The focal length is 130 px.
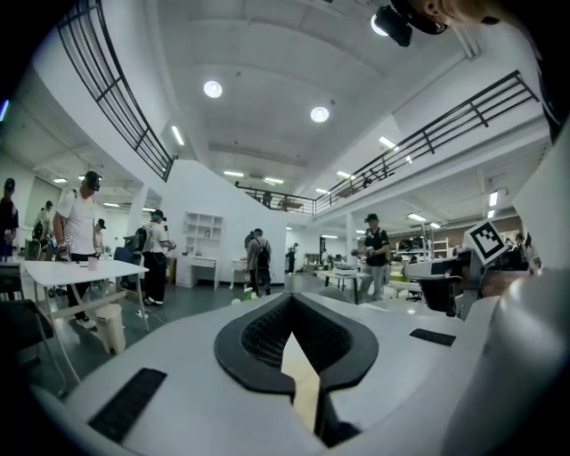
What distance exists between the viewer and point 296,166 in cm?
757.7

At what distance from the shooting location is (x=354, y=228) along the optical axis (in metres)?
3.95

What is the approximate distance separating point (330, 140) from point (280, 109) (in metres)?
2.51

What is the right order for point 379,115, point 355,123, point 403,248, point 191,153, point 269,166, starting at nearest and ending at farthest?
point 403,248, point 379,115, point 355,123, point 191,153, point 269,166

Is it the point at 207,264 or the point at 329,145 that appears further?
the point at 329,145

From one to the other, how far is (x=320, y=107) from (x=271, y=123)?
2586 millimetres

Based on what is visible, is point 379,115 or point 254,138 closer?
point 379,115

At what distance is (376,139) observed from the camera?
4.32 metres

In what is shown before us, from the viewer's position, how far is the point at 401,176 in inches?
90.79

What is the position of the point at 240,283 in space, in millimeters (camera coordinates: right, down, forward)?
(-1359, 1580, 3450)

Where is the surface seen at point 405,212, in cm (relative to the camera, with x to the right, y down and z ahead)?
(377.2, -46.4, 356.4)

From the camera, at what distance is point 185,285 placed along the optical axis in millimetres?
2604

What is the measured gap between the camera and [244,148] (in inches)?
245.91

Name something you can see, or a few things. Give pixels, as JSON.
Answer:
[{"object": "beige fabric", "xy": [298, 378]}]

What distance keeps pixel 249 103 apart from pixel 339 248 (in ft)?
27.30

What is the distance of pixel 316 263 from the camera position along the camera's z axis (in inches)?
280.47

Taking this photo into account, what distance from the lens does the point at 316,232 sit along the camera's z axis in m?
7.43

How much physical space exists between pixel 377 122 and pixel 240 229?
5219mm
